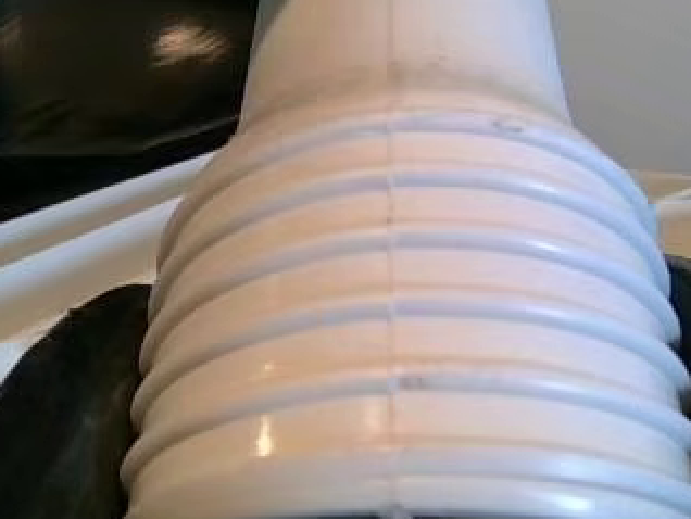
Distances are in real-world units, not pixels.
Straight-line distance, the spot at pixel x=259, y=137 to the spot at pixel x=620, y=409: 0.034 m.
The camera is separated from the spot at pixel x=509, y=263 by 0.064 m.
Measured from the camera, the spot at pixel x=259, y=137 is 0.071 m away.
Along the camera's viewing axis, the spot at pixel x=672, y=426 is 0.064 m out.
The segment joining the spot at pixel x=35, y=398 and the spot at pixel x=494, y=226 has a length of 0.038 m.
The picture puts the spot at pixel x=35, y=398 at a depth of 0.069 m.
